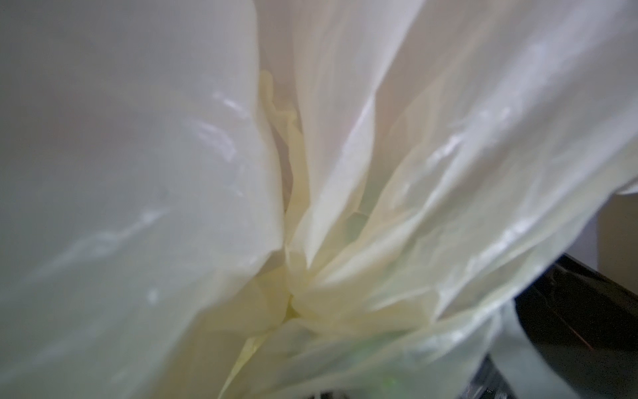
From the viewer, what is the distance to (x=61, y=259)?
0.14 m

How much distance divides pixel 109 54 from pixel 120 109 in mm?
32

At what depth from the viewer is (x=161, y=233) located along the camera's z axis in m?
0.15

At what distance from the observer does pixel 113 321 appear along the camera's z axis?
143 mm

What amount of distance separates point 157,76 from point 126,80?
0.02 m

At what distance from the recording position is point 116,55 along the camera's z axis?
14.7 cm

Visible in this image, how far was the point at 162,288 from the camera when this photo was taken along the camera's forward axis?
5.91 inches

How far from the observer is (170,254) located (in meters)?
0.15

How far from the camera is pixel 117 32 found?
14.6 cm

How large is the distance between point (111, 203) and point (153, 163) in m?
0.04

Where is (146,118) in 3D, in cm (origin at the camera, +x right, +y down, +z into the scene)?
(-12.1, -4.9, 15.6)

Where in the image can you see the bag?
[344, 173]

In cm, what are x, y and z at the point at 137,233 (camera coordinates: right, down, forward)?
(-12.4, 2.7, 15.2)

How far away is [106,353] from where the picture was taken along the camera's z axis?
0.448 ft
